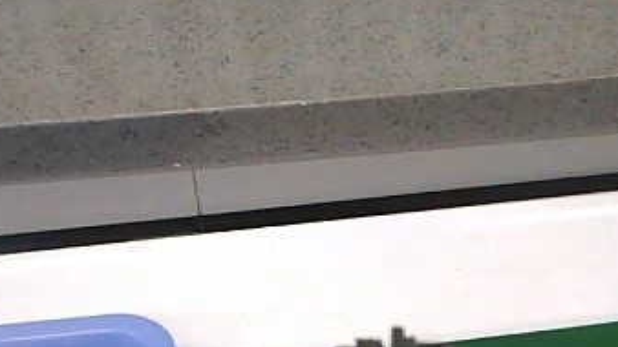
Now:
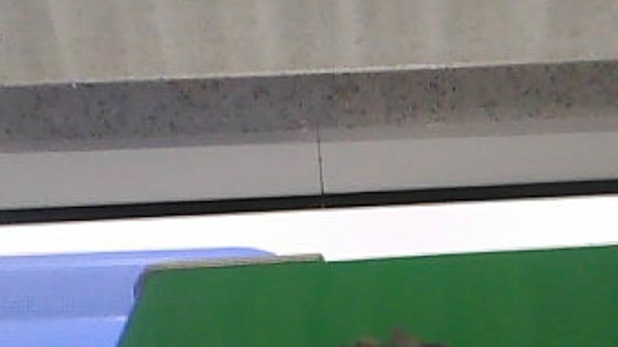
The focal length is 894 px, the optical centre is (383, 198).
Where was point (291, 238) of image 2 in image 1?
[168, 277]
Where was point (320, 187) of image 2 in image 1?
[198, 208]
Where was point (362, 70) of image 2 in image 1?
[232, 108]
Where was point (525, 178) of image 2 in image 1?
[397, 190]
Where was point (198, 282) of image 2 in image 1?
out of view
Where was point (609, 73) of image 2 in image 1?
[474, 103]
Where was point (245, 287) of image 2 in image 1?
out of view
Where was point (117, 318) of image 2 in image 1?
out of view
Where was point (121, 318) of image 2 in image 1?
out of view
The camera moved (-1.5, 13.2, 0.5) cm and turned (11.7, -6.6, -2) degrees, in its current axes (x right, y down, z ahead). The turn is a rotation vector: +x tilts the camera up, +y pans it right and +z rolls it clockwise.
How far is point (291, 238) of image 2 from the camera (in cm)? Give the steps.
Match in image 1: (168, 277)
Lens distortion: small
Corrected for the turn = (168, 277) rotated by (-11.7, 6.6, 2) degrees = (263, 457)
Disparity in y = 457 - 238 = 219 px
Pixels from centre = 457 - 198 = 259 px
Depth = (focal length × move down - pixels from centre × move ahead) / disparity = (894 × 13.2 - 259 × 0.5) / 219 = (11800.8 - 129.5) / 219 = 11671.3 / 219 = 53.3 cm
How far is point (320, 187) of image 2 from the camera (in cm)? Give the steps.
Match in image 1: (198, 208)
Lens distortion: small
Corrected for the turn = (198, 208) rotated by (-11.7, 6.6, 2) degrees = (297, 387)
Disparity in y = 387 - 187 = 200 px
Pixels from centre = 387 - 198 = 189 px
Depth = (focal length × move down - pixels from centre × move ahead) / disparity = (894 × 13.2 - 189 × 0.5) / 200 = (11800.8 - 94.5) / 200 = 11706.3 / 200 = 58.5 cm
